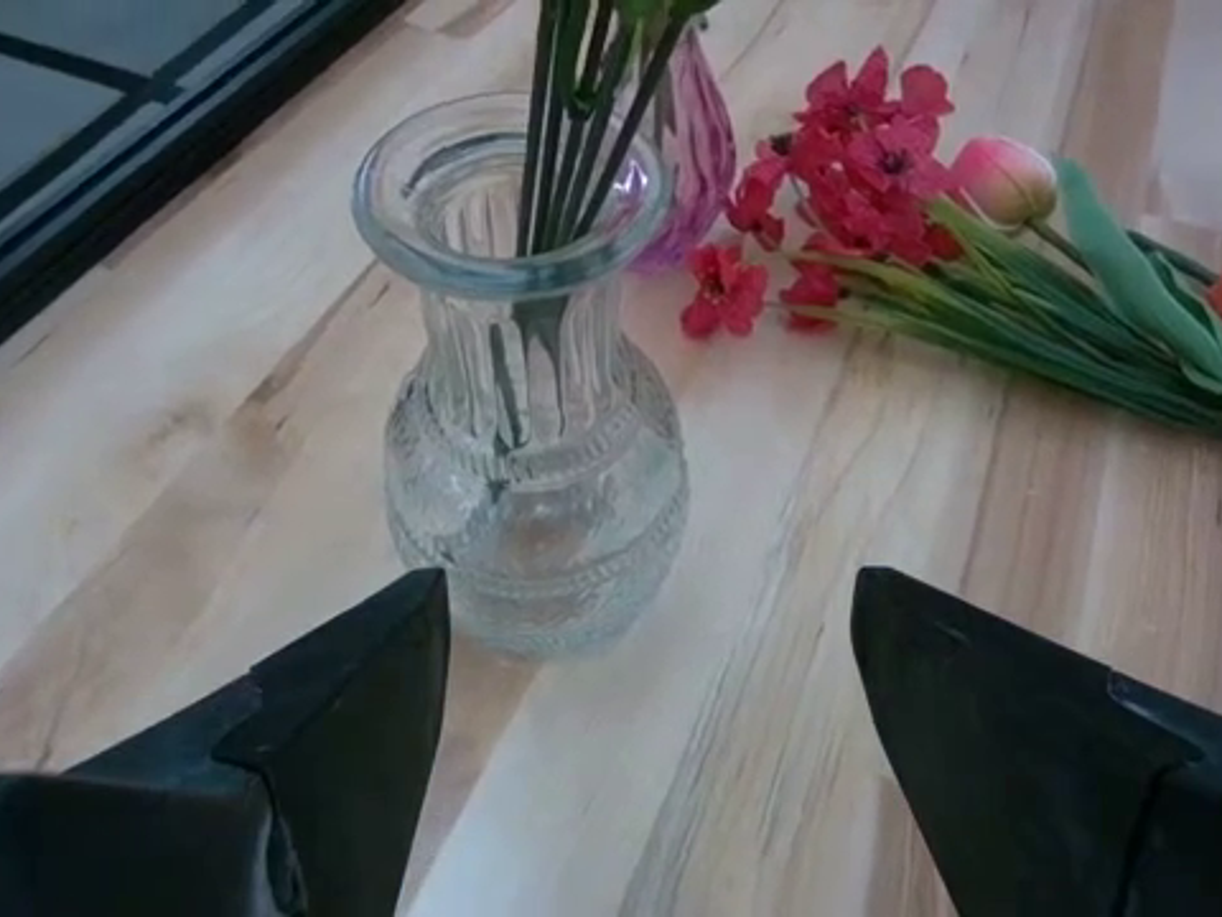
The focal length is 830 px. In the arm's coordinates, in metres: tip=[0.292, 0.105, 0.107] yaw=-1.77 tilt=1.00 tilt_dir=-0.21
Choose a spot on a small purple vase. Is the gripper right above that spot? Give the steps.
Small purple vase: at (688, 123)
Going straight down, the gripper lands at: (613, 835)
Gap right in the image ≈ 0.027 m
Gap up in the image ≈ 0.202 m
Image right, in the arm's axes = (cos(yaw), sin(yaw)) = (cos(-1.77), sin(-1.77)) = (-0.198, -0.980)
Image up, in the arm's axes = (-sin(yaw), cos(yaw)) = (0.980, -0.198)
Move = gap right × image right + gap up × image up = 0.027 × (-0.198, -0.980) + 0.202 × (0.980, -0.198) = (0.193, -0.066) m
New position = tip + move = (0.292, 0.105) + (0.193, -0.066) = (0.485, 0.039) m
Distance to move = √(0.193² + (-0.066)²) = 0.204 m
Lined up (within 0.02 m)? 0.204 ≥ 0.02, so no
